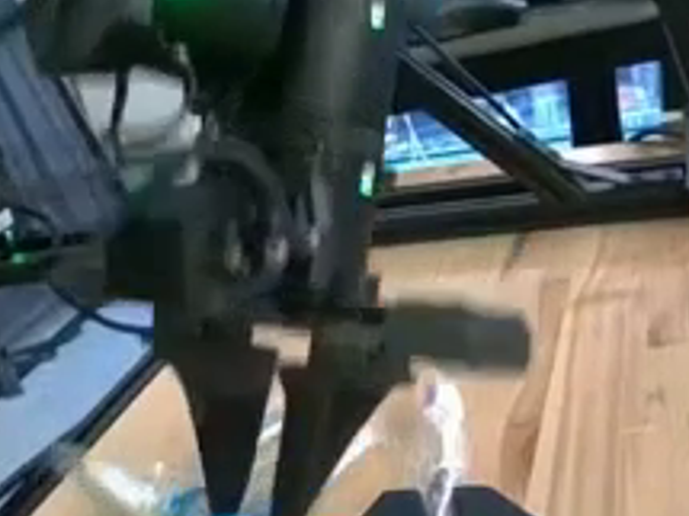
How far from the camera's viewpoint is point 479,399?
0.484m

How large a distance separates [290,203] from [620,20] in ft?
2.486

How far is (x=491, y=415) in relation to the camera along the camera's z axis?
0.469 m

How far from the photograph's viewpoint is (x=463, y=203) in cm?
70.9

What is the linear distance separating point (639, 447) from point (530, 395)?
69mm

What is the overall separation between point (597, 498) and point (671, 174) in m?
0.333

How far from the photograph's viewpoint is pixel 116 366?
0.608 metres

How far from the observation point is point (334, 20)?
363 mm

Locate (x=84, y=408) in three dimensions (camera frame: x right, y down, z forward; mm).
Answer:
(-141, 83, 560)

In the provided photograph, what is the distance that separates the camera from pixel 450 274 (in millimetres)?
639

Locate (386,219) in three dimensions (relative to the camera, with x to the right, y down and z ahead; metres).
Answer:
(0.028, -0.024, 0.706)

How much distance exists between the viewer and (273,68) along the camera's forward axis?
1.184ft

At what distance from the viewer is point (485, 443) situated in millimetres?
446

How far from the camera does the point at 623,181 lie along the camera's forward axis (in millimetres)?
666

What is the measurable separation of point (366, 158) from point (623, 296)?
23.8 centimetres

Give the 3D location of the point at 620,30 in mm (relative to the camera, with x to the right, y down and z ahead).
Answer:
(266, -217, 1021)

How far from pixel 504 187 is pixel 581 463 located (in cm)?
31.6
